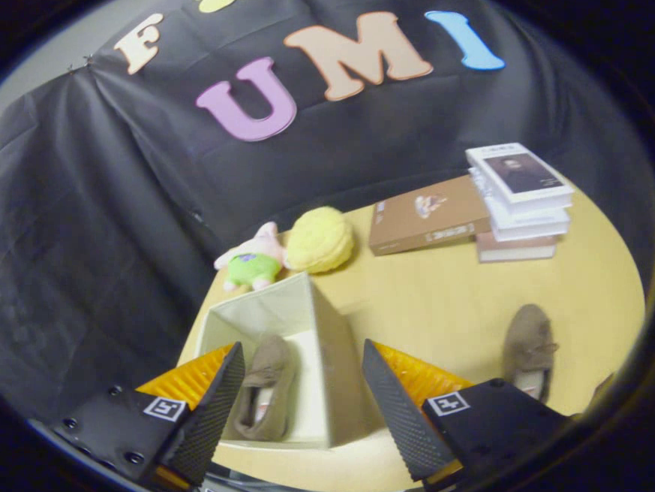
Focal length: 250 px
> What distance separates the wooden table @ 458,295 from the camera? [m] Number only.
0.392
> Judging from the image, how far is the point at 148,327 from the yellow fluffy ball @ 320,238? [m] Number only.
0.818
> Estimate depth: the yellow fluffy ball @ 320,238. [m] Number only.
0.530
